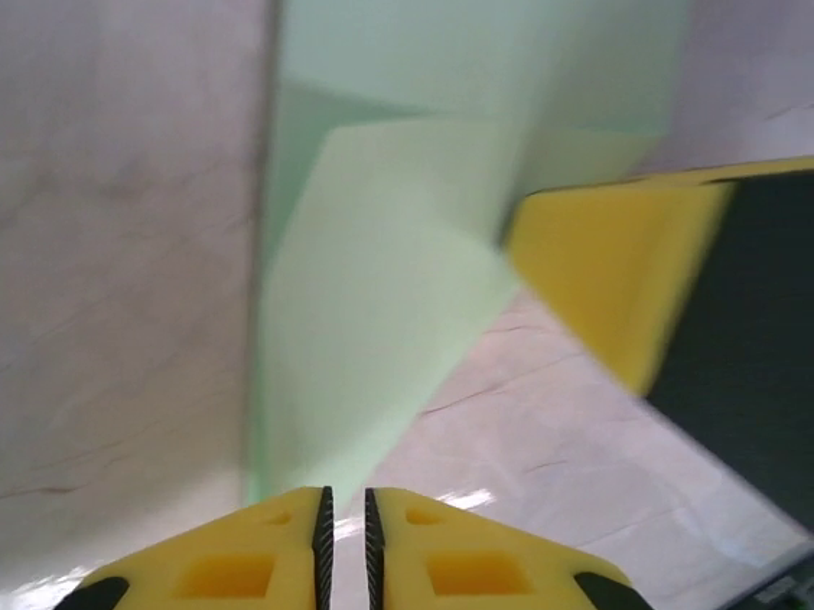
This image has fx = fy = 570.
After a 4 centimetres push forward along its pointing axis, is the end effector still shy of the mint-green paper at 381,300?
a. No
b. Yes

a

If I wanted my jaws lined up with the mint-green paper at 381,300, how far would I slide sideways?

Right: 0.6 centimetres

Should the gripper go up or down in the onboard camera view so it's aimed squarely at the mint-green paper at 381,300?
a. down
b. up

b

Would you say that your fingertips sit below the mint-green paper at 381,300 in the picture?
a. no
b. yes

b

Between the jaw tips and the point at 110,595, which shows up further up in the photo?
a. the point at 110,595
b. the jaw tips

b

